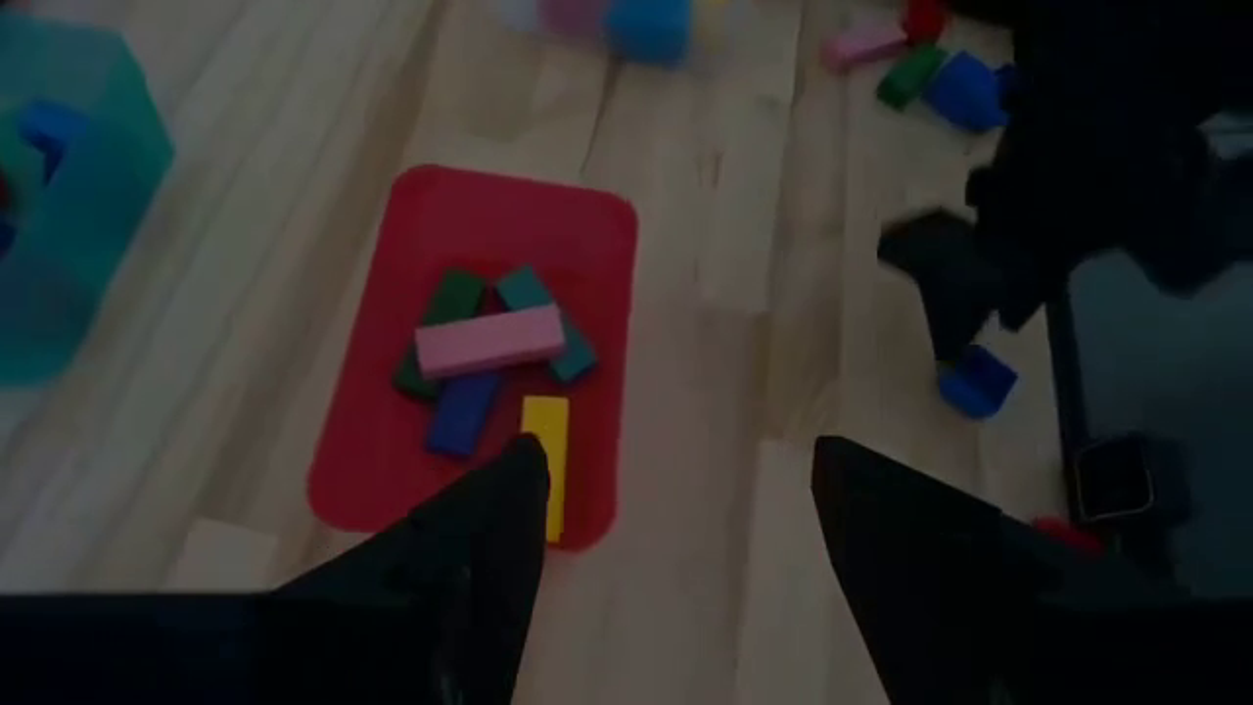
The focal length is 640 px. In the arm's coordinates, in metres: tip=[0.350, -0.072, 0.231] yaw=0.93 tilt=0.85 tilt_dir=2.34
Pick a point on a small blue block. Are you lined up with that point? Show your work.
Small blue block: at (975, 382)
Spot straight below the gripper: (569, 615)
Error right in the image ≈ 0.236 m
Error up in the image ≈ 0.129 m
Image right, in the arm's axes = (cos(yaw), sin(yaw)) = (cos(0.93), sin(0.93)) = (0.598, 0.802)
Image up, in the arm's axes = (-sin(yaw), cos(yaw)) = (-0.802, 0.598)
Move = error right · image right + error up · image up = 0.236 · (0.598, 0.802) + 0.129 · (-0.802, 0.598) = (0.038, 0.266) m
Goal = tip + move = (0.350, -0.072) + (0.038, 0.266) = (0.388, 0.194) m
Length of the move = √(0.038² + 0.266²) = 0.269 m
Lined up (within 0.02 m)? 0.269 ≥ 0.02, so no
